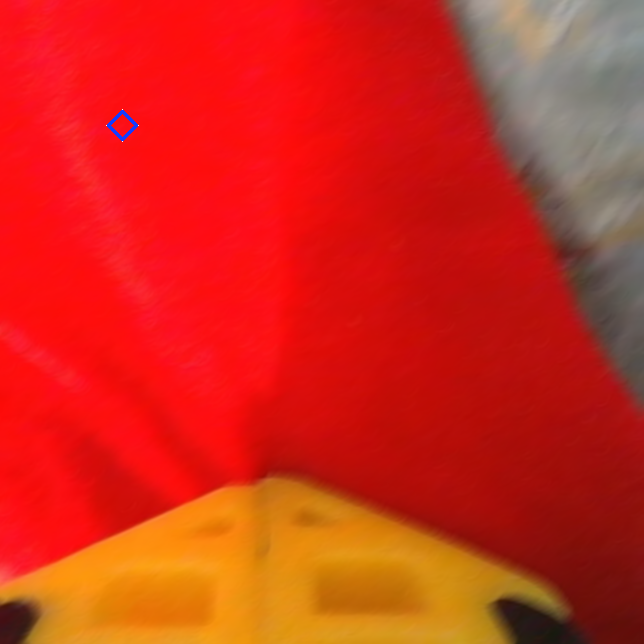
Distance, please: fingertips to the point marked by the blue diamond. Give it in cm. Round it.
5
